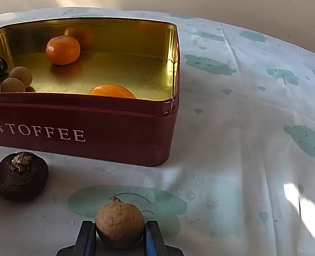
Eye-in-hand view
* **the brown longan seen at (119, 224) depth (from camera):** 10.4 centimeters.
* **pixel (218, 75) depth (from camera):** 27.6 centimeters.
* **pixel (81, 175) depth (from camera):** 14.8 centimeters.
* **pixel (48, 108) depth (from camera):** 13.3 centimeters.
